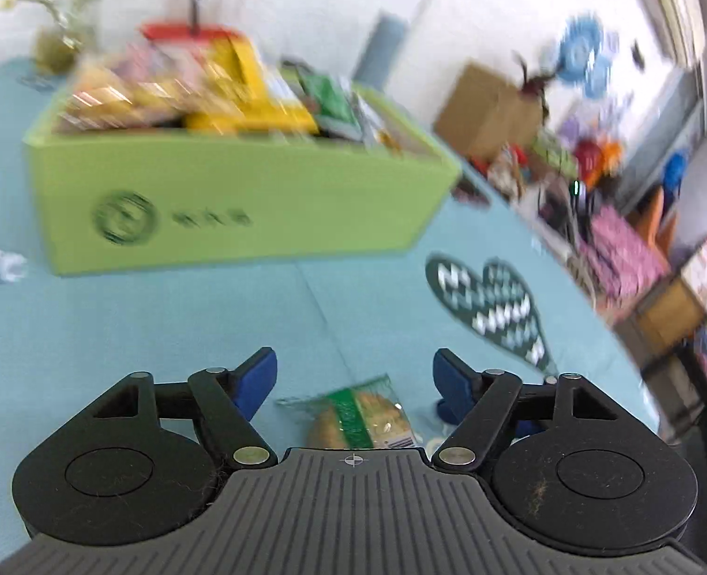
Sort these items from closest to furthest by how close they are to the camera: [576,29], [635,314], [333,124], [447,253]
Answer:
[333,124] → [447,253] → [576,29] → [635,314]

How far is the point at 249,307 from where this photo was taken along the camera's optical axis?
0.207 m

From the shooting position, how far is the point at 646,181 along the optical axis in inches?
80.21

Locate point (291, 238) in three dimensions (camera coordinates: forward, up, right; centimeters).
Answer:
(23.0, 3.3, -4.2)

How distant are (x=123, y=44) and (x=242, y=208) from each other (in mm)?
590

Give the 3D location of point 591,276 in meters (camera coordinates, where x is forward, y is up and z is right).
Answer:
(0.732, 0.020, 0.595)

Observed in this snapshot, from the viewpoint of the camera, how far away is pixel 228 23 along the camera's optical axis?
496mm

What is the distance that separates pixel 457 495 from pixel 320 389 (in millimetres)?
147

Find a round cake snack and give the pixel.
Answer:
[358,419]

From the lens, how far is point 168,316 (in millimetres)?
180

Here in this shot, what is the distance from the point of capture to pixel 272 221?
0.693ft

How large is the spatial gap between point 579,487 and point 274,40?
77.1 centimetres

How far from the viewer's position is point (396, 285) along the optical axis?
27.7cm

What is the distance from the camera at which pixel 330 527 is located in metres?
0.045

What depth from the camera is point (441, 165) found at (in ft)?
0.776

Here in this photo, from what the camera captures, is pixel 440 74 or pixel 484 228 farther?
pixel 440 74

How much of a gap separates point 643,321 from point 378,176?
283.6 centimetres

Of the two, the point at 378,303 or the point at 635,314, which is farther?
the point at 635,314

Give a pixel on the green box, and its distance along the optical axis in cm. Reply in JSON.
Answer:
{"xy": [239, 203], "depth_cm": 18.9}
